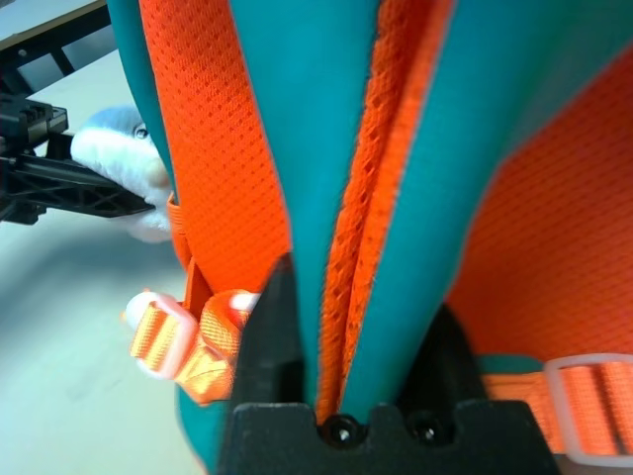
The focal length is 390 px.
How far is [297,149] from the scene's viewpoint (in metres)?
0.071

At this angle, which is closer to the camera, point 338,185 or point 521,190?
point 338,185

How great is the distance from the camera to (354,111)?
2.37 inches

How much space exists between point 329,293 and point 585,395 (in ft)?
0.298

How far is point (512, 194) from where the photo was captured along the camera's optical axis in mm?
100

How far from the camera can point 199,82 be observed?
114 millimetres

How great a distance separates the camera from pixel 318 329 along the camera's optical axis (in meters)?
0.075

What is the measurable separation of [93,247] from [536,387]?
344mm

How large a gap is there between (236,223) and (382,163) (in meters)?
0.080

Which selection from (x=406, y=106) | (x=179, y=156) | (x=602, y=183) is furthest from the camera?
(x=179, y=156)

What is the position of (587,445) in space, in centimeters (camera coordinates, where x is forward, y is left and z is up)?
(10.7, -7.7, -5.8)

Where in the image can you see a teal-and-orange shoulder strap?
(396, 168)

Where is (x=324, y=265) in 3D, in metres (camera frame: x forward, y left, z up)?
(0.071, -0.002, -0.005)

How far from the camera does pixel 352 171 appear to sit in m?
0.063

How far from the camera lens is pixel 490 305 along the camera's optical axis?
11.7 centimetres

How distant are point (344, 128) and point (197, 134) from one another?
75mm

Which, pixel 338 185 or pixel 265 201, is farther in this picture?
pixel 265 201

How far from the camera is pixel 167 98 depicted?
12.1cm
